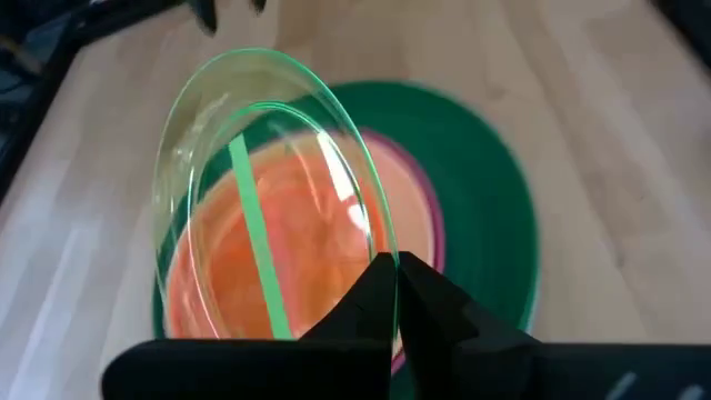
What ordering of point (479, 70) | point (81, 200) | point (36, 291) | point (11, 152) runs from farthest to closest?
point (11, 152) → point (81, 200) → point (36, 291) → point (479, 70)

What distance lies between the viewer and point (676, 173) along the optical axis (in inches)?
8.02

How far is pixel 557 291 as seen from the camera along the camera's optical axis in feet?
0.65

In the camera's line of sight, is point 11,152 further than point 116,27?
No

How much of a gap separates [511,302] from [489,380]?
0.15 metres

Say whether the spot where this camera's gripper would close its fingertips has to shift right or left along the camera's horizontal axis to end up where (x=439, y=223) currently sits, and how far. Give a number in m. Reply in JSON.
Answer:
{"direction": "right", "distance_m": 0.035}

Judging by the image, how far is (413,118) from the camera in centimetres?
25.5

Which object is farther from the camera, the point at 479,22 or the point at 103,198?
the point at 103,198

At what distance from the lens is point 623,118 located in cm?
22.7

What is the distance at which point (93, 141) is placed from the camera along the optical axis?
0.44 m

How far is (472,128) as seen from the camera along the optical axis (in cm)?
23.2

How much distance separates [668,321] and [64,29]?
84.8 centimetres

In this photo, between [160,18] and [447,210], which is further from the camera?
[160,18]

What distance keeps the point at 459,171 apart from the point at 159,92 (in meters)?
0.39

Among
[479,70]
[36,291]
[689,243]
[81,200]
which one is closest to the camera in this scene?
[689,243]

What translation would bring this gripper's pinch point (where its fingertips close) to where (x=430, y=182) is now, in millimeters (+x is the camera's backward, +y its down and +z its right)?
(-111, -32, 34)

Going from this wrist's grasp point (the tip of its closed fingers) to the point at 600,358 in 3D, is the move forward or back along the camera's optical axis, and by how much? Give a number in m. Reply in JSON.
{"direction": "back", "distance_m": 0.075}

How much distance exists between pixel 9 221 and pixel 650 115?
0.64 meters

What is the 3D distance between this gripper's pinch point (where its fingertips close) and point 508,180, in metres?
0.13

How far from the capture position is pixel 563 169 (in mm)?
226

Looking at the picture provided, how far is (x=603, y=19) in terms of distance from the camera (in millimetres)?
266

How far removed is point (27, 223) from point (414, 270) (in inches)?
20.00

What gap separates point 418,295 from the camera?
7.5 cm

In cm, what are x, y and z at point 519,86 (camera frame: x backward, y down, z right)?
(-26.4, -8.7, 11.9)

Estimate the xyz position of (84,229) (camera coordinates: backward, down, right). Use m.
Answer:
(-0.368, 0.027, -0.283)

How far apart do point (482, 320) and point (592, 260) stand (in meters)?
0.17

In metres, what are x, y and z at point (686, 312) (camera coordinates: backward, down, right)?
(-0.175, 0.054, 0.161)
